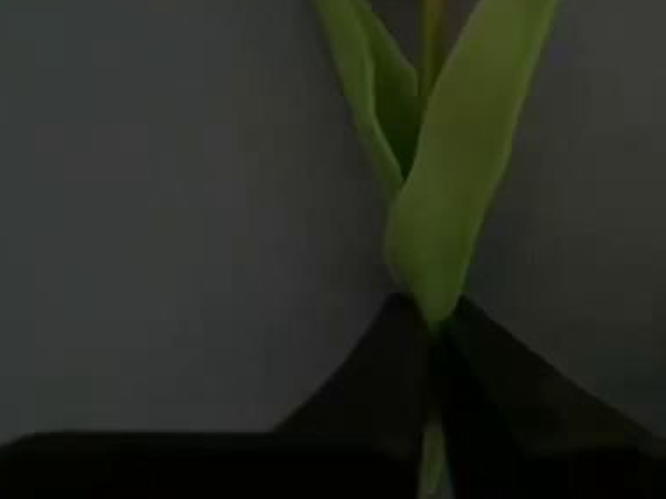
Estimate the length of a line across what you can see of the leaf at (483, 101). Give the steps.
True size ≈ 1.4 cm
Edges: (436, 85), (517, 113)
Size in pixels = √((517 - 436)² + (113 - 85)²) = 86 px
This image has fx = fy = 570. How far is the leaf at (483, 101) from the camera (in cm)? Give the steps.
Depth = focal length · true size / size in pixels = 570 · 1.4 / 86 = 9.3 cm
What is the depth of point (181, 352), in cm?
12.2
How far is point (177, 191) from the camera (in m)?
0.124
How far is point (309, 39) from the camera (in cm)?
12.2
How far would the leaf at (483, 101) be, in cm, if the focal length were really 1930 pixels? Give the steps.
Depth = focal length · true size / size in pixels = 1930 · 1.4 / 86 = 31.4 cm
